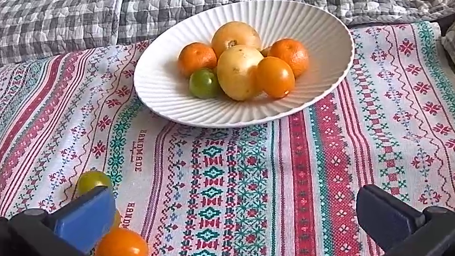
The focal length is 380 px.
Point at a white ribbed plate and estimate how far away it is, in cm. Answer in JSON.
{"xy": [289, 21], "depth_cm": 40.3}
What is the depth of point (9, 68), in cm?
48.5
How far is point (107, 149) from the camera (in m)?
0.329
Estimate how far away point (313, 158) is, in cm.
27.4
